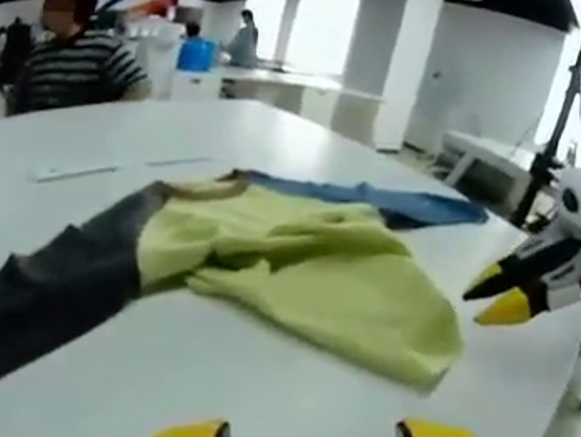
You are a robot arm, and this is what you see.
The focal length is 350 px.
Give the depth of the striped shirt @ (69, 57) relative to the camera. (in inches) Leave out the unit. 34
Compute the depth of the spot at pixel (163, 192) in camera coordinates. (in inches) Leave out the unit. 16
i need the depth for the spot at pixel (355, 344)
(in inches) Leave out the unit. 9
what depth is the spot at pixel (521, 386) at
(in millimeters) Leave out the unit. 227
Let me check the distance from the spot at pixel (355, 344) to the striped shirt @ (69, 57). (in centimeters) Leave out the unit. 116
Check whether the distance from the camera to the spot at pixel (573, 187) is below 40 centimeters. yes
